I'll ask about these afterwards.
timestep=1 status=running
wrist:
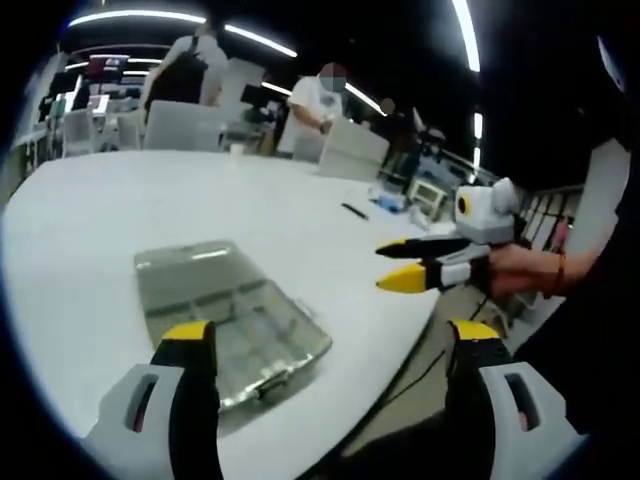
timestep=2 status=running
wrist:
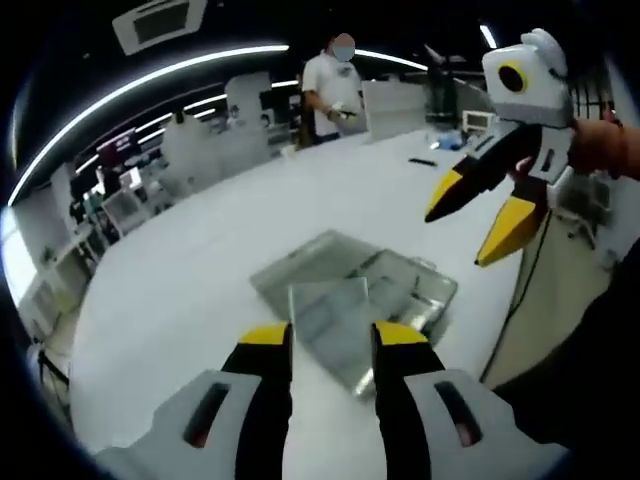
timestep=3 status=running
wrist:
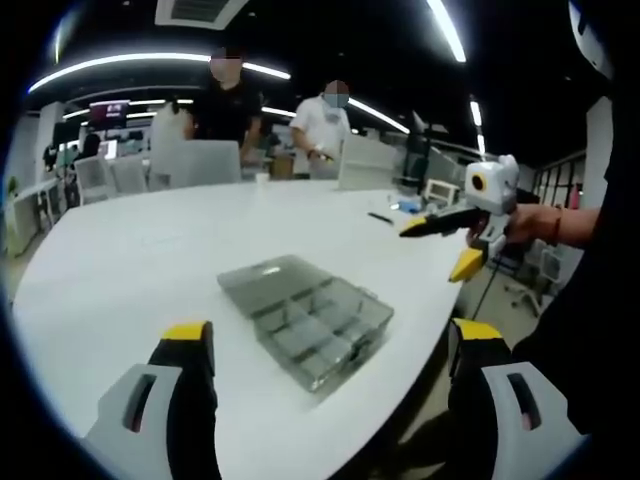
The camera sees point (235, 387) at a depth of 6.9 inches.
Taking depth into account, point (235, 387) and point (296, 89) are 198.5 inches apart.
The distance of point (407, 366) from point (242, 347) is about 8.8 inches.
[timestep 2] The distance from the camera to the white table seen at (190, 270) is 15.4 inches.
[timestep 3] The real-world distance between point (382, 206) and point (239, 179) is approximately 35.1 inches.
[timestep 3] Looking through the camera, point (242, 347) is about 9.1 inches away.
